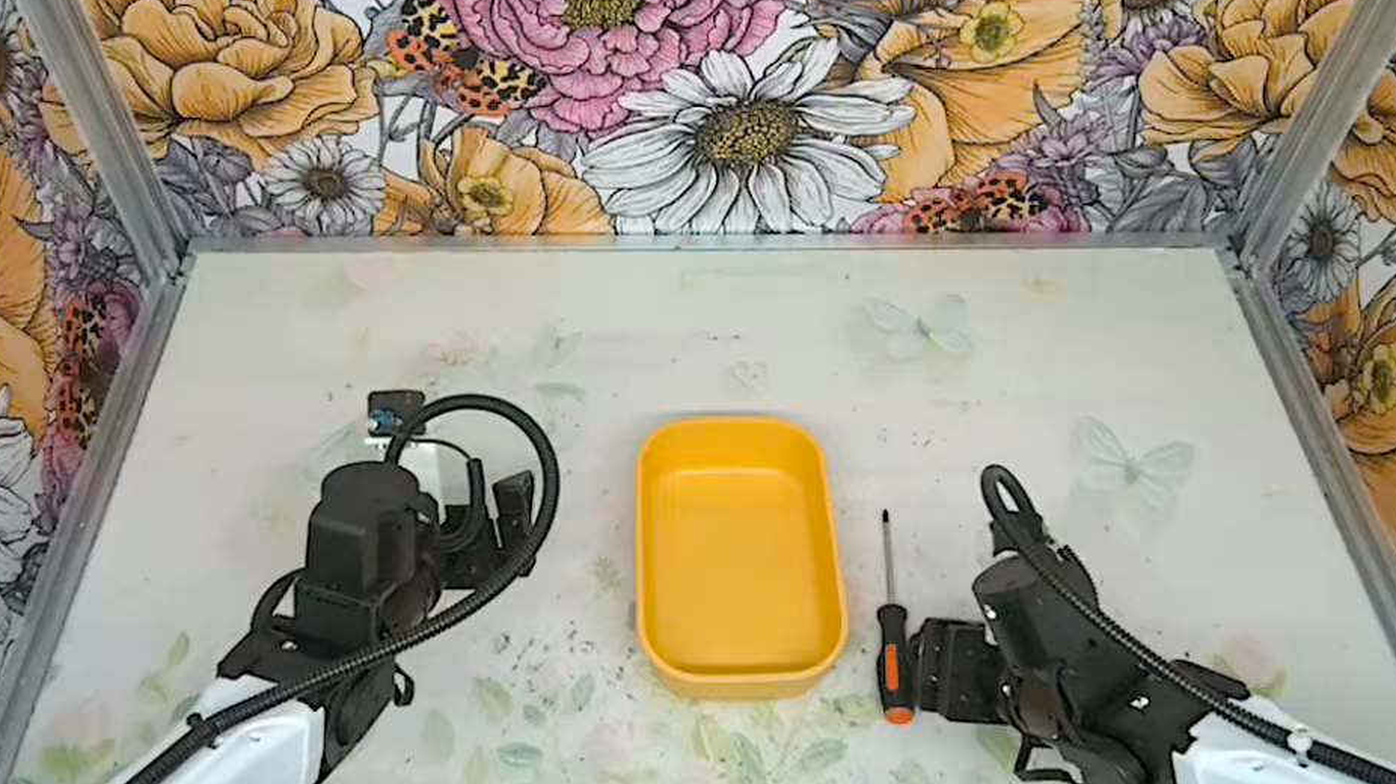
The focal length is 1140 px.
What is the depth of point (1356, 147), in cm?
111.4
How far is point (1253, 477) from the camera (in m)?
1.050
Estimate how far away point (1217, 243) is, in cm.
127.5
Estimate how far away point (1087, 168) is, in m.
1.215
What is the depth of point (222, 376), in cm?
113.6
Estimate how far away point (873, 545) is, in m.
1.013
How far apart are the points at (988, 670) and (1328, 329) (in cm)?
63.9
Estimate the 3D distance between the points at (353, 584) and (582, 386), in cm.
49.2
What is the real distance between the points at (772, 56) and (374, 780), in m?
0.729
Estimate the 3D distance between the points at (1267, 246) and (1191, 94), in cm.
23.0
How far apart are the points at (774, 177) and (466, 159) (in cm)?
32.5
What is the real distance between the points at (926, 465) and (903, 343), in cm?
14.9
